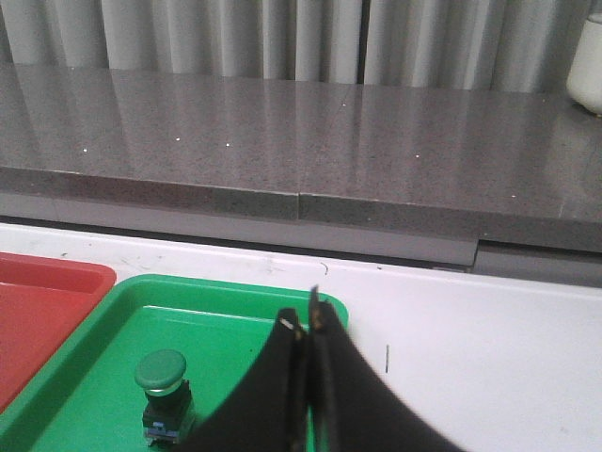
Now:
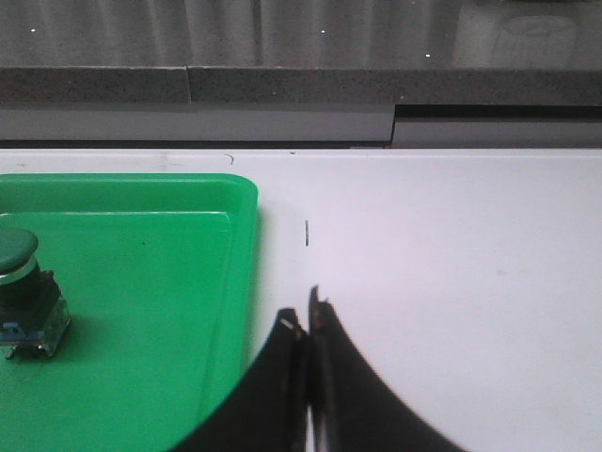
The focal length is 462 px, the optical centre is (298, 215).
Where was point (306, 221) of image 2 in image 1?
[387, 346]
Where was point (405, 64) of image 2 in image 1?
[490, 205]
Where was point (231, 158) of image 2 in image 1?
[326, 268]
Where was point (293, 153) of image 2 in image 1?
[379, 268]
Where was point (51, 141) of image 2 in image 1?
[182, 236]
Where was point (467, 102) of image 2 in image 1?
[548, 244]
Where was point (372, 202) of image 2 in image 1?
[449, 334]
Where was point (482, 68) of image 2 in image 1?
[564, 217]
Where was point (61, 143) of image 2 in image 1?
[189, 238]
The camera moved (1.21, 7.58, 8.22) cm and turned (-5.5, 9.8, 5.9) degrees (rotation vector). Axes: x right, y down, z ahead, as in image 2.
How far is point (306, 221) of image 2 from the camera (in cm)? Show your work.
Match in image 1: (387, 346)
Lens distortion: small
Without the rotation = (387, 346) rotated by (5.5, -9.8, -5.9) degrees = (316, 292)
Shift in y = 292 − 221 = 71 px
Pixels from centre = 292 − 215 = 77 px
Depth = (focal length × move down − pixels from centre × move ahead) ÷ shift = (462 × 7.58 − 77 × 8.22) ÷ 71 = (3501.96 − 632.94) ÷ 71 = 2869.02 ÷ 71 = 40.4 cm
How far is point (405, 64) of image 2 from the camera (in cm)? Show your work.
Match in image 1: (490, 205)
Lens distortion: small
Without the rotation = (490, 205) rotated by (5.5, -9.8, -5.9) degrees = (400, 147)
Shift in y = 147 − 64 = 83 px
Pixels from centre = 147 − 215 = -68 px
Depth = (focal length × move down − pixels from centre × move ahead) ÷ shift = (462 × 7.58 − (-68) × 8.22) ÷ 83 = (3501.96 − (-558.96)) ÷ 83 = 4060.92 ÷ 83 = 48.9 cm
